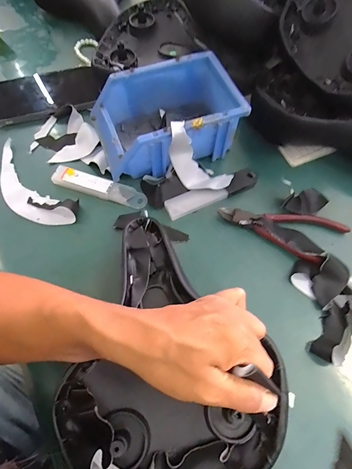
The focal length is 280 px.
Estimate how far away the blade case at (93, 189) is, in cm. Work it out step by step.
Edge pixels: (53, 173), (147, 202)
Actual span ≈ 12.7 cm
Span in pixels = √((147 − 53)² + (202 − 173)²) = 98 px
Distance = focal length × actual span ÷ span in pixels = 280 × 12.7 ÷ 98 = 36.3 cm
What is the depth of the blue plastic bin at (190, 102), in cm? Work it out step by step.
Edge pixels: (99, 140), (244, 96)
Actual span ≈ 19.9 cm
Span in pixels = √((244 − 99)² + (140 − 96)²) = 152 px
Distance = focal length × actual span ÷ span in pixels = 280 × 19.9 ÷ 152 = 36.7 cm
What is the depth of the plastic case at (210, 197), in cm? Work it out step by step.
Edge pixels: (167, 212), (255, 175)
Actual span ≈ 12.4 cm
Span in pixels = √((255 − 167)² + (212 − 175)²) = 95 px
Distance = focal length × actual span ÷ span in pixels = 280 × 12.4 ÷ 95 = 36.5 cm
